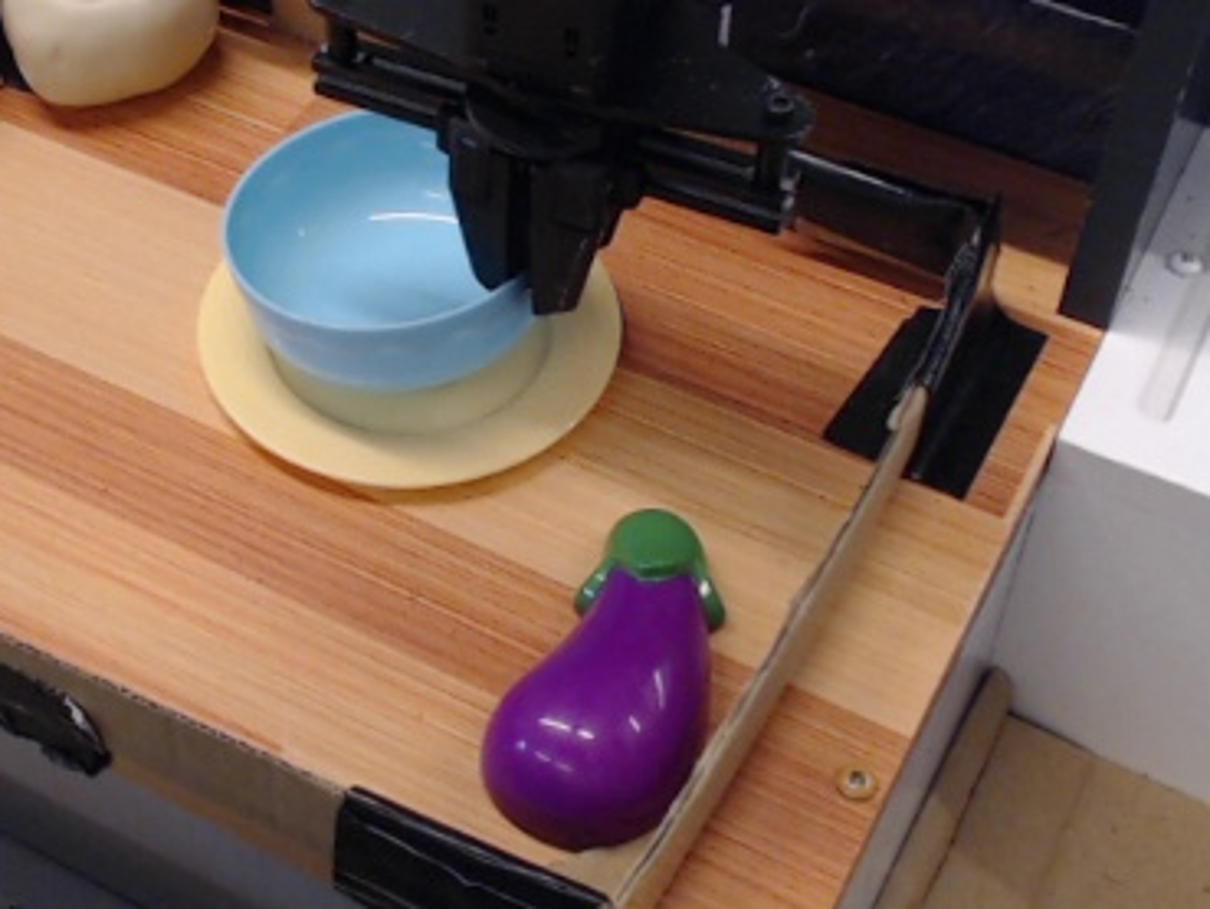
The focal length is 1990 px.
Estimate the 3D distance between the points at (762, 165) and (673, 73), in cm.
2.4
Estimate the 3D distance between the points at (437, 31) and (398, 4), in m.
0.01
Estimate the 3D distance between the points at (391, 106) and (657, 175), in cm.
5.8
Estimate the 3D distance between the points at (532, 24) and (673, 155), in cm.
4.4
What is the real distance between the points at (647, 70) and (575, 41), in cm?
2.2
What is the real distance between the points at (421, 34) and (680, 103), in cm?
5.2
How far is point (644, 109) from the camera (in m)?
0.37
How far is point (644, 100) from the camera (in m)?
0.38
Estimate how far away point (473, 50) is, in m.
0.38
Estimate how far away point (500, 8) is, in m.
0.37
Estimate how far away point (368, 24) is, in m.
0.39
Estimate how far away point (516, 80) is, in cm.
37.9
